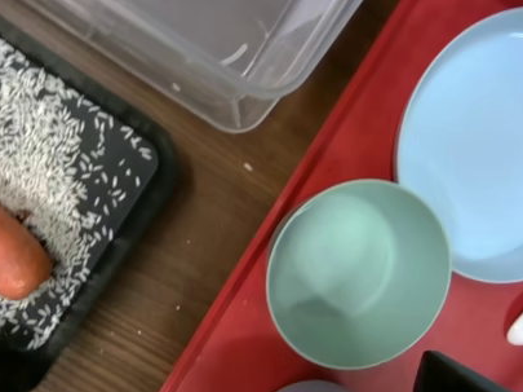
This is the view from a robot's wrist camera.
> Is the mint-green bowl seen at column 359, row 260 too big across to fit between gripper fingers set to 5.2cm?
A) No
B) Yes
B
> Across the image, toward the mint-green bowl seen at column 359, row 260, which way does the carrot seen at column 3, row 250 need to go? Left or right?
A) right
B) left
A
